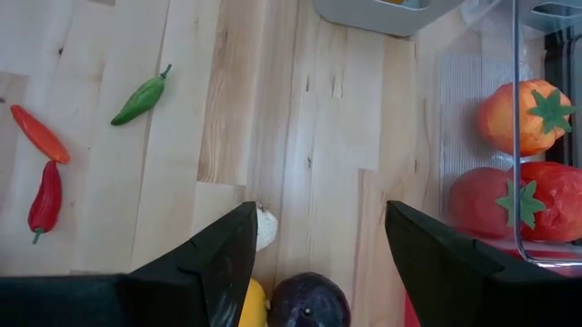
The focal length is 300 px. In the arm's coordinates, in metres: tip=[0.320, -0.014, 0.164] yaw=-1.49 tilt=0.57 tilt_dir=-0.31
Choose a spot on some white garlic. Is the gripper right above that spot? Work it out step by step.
White garlic: pixel (265, 226)
Going straight down, the gripper lands at: (262, 213)
Gap right in the image: about -0.002 m
Gap up in the image: about -0.010 m
Image right, in the arm's axes = (cos(yaw), sin(yaw)) = (cos(-1.49), sin(-1.49)) = (0.081, -0.997)
Image up, in the arm's axes = (-sin(yaw), cos(yaw)) = (0.997, 0.081)
Move = gap right * image right + gap up * image up = -0.002 * (0.081, -0.997) + (-0.010) * (0.997, 0.081) = (-0.010, 0.001) m
New position = tip + move = (0.320, -0.014) + (-0.010, 0.001) = (0.310, -0.013) m
Distance to move = sqrt((-0.010)^2 + 0.001^2) = 0.010 m
Lined up (within 0.02 m)? 0.010 < 0.02, so yes
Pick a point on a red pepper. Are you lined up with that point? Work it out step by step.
Red pepper: pixel (46, 199)
Going straight down, the gripper lands at: (262, 213)
Gap right in the image: about -0.167 m
Gap up in the image: about 0.009 m
Image right, in the arm's axes = (cos(yaw), sin(yaw)) = (cos(-1.49), sin(-1.49)) = (0.081, -0.997)
Image up, in the arm's axes = (-sin(yaw), cos(yaw)) = (0.997, 0.081)
Move = gap right * image right + gap up * image up = -0.167 * (0.081, -0.997) + 0.009 * (0.997, 0.081) = (-0.005, 0.167) m
New position = tip + move = (0.320, -0.014) + (-0.005, 0.167) = (0.315, 0.153) m
Distance to move = sqrt((-0.005)^2 + 0.167^2) = 0.167 m
Lined up (within 0.02 m)? 0.167 >= 0.02, so no
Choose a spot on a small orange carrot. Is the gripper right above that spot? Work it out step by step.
Small orange carrot: pixel (38, 133)
Going straight down, the gripper lands at: (262, 213)
Gap right in the image: about -0.177 m
Gap up in the image: about 0.059 m
Image right, in the arm's axes = (cos(yaw), sin(yaw)) = (cos(-1.49), sin(-1.49)) = (0.081, -0.997)
Image up, in the arm's axes = (-sin(yaw), cos(yaw)) = (0.997, 0.081)
Move = gap right * image right + gap up * image up = -0.177 * (0.081, -0.997) + 0.059 * (0.997, 0.081) = (0.044, 0.181) m
New position = tip + move = (0.320, -0.014) + (0.044, 0.181) = (0.364, 0.167) m
Distance to move = sqrt(0.044^2 + 0.181^2) = 0.186 m
Lined up (within 0.02 m)? 0.186 >= 0.02, so no
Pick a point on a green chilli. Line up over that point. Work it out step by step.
Green chilli: pixel (141, 95)
Going straight down, the gripper lands at: (262, 213)
Gap right in the image: about -0.106 m
Gap up in the image: about 0.096 m
Image right, in the arm's axes = (cos(yaw), sin(yaw)) = (cos(-1.49), sin(-1.49)) = (0.081, -0.997)
Image up, in the arm's axes = (-sin(yaw), cos(yaw)) = (0.997, 0.081)
Move = gap right * image right + gap up * image up = -0.106 * (0.081, -0.997) + 0.096 * (0.997, 0.081) = (0.087, 0.113) m
New position = tip + move = (0.320, -0.014) + (0.087, 0.113) = (0.407, 0.099) m
Distance to move = sqrt(0.087^2 + 0.113^2) = 0.143 m
Already lined up (within 0.02 m)? 0.143 >= 0.02, so no
